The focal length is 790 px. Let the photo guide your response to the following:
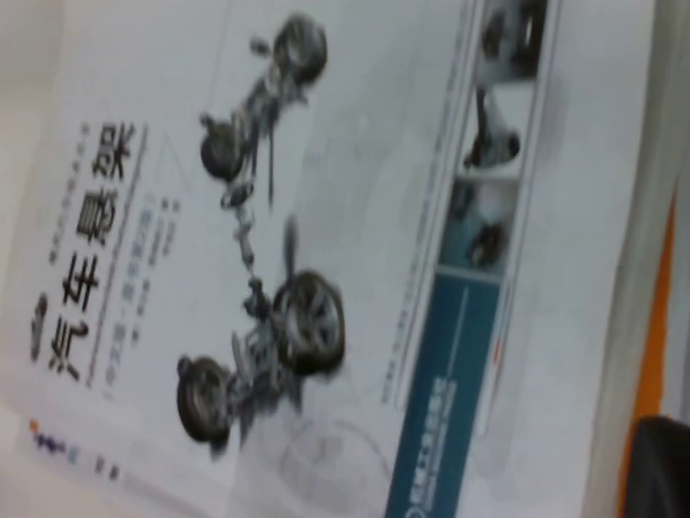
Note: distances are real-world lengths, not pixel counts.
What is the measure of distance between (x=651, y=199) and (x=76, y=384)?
24.6 cm

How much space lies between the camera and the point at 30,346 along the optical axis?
36.1 cm

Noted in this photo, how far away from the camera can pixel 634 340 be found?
7.96 inches

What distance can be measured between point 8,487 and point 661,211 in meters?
0.373

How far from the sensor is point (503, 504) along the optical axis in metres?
0.212

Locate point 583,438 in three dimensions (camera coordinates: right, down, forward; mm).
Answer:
(61, 46, 202)

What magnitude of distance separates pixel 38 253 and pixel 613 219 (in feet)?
0.852

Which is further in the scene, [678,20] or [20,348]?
[20,348]

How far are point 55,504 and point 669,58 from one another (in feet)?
1.147

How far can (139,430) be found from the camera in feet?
1.034

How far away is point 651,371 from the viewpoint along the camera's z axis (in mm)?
199

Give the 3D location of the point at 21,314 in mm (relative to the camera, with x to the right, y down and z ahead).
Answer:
(-146, 25, 367)

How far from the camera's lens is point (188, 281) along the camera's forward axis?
306 millimetres

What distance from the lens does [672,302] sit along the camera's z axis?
0.652 ft

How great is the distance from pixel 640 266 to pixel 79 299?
23.6 centimetres

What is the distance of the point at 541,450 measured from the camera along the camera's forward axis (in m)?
0.208

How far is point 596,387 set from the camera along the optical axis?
0.665 ft

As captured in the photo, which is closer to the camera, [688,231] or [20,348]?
[688,231]

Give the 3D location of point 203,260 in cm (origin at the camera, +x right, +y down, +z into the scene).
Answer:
(-5.3, 0.1, 30.2)
